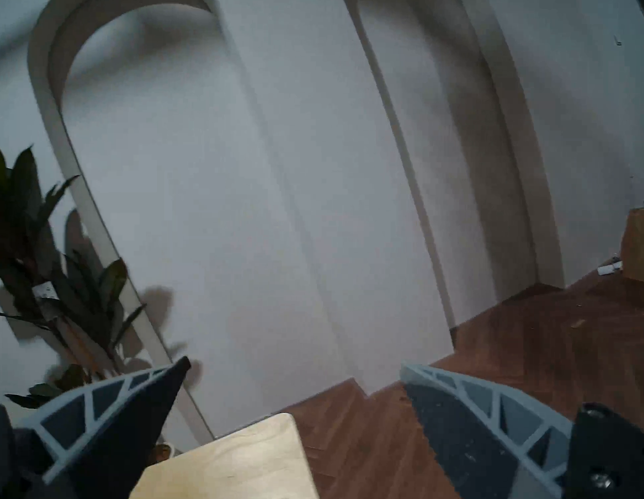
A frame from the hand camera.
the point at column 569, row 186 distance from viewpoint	169.8 cm
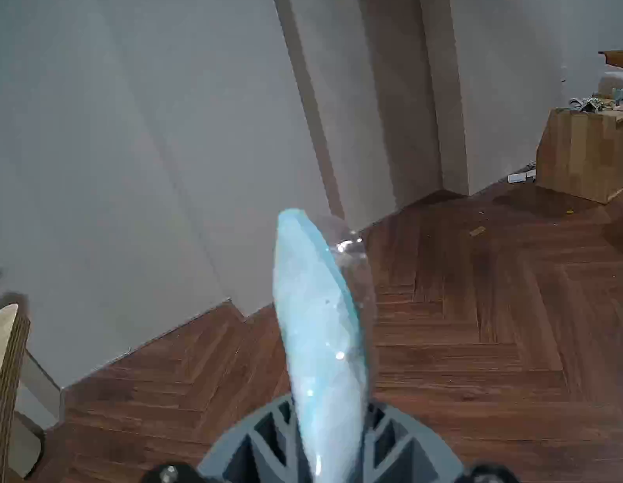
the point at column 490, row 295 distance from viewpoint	123.8 cm
